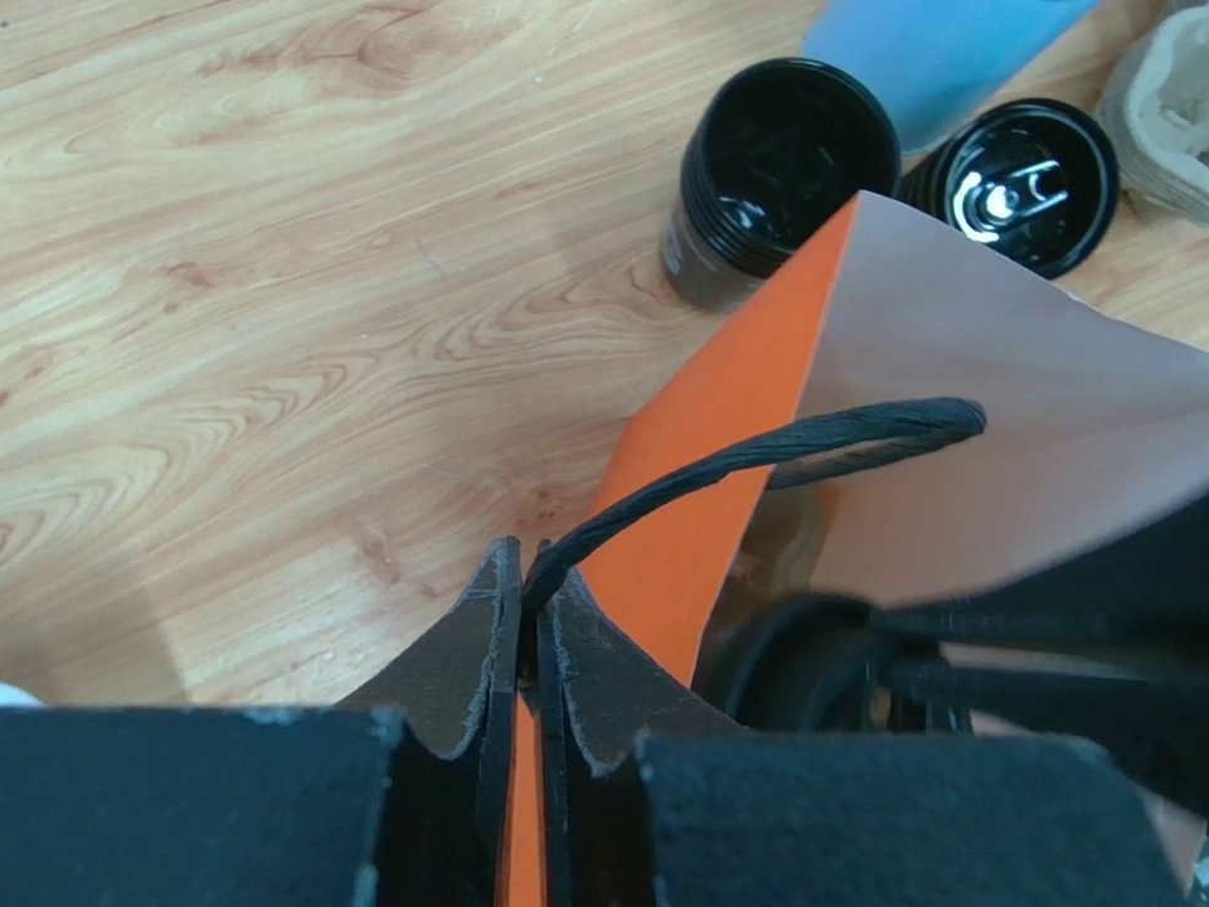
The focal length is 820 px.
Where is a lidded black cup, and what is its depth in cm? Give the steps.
Position in the image: (1025, 179)
Edge pixels: (953, 134), (1110, 220)
Size in pixels = √((1110 - 953)² + (220 - 134)²) = 179 px
Actual size ≈ 8.8 cm
Distance from the camera = focal length × actual size / size in pixels = 820 × 8.8 / 179 = 40.3 cm
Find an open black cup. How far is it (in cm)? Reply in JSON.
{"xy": [775, 161], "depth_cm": 40.6}
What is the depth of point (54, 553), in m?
0.411
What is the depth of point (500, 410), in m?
0.443
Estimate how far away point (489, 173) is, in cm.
46.0
